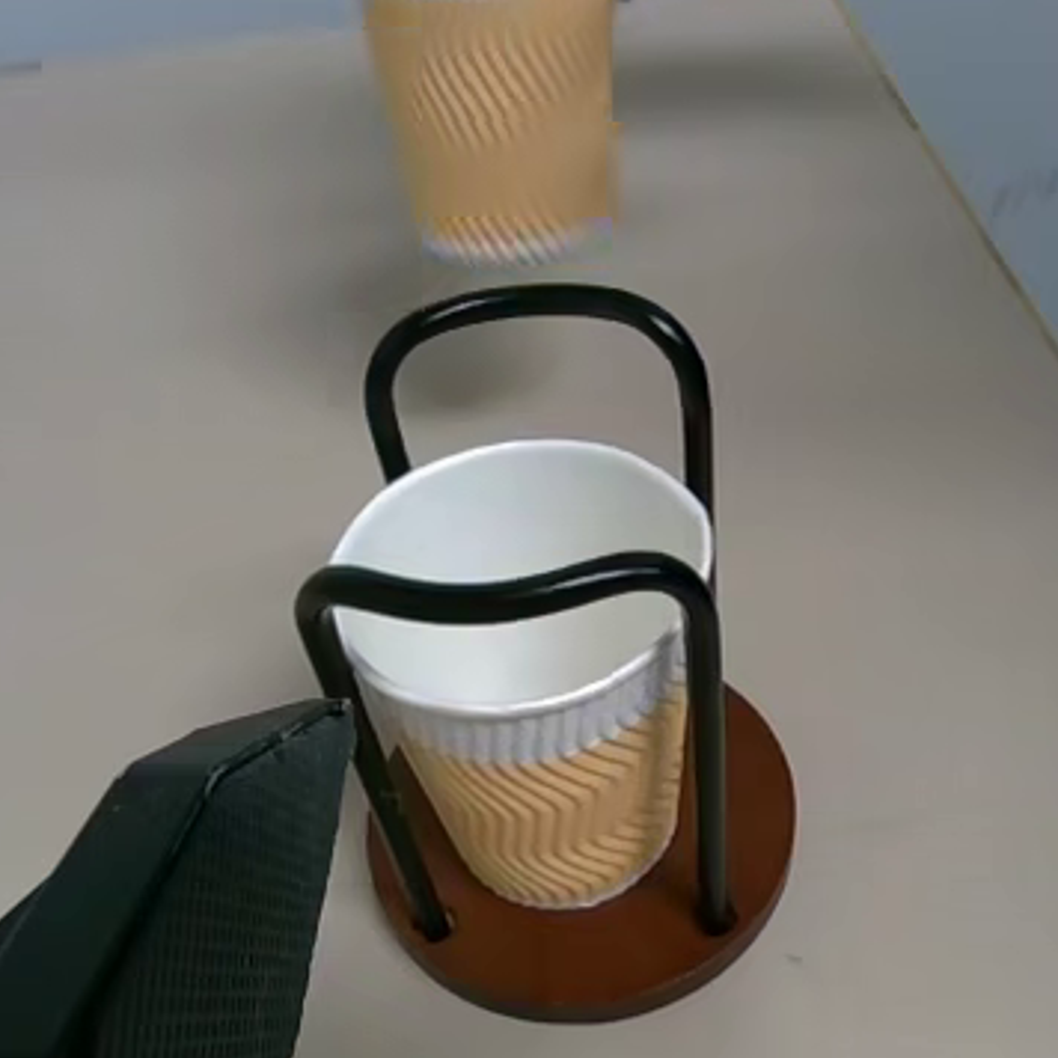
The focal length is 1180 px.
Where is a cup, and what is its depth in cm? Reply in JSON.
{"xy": [488, 22], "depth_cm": 28.3}
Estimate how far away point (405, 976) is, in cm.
26.7
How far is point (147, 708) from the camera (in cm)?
32.7
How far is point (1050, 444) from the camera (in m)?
0.38
